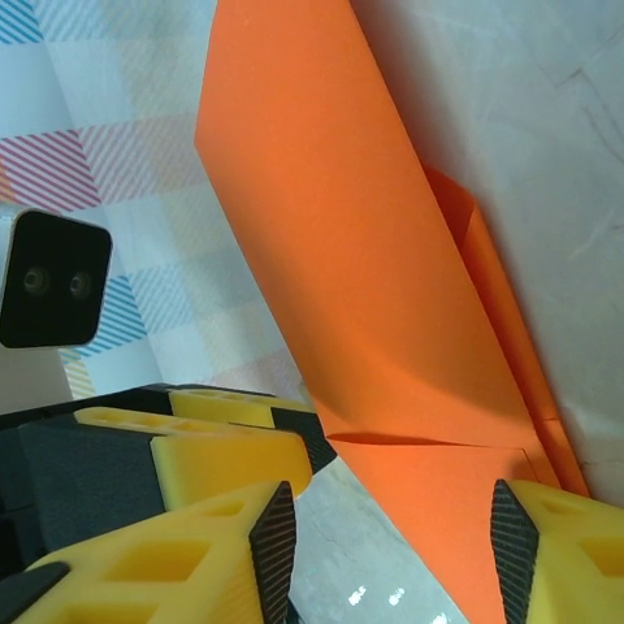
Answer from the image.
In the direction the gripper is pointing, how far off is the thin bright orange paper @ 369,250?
Around 3.3 centimeters.

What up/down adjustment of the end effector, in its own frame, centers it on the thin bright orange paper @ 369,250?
Up by 3.7 centimeters.

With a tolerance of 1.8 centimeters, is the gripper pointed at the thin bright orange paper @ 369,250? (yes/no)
No.

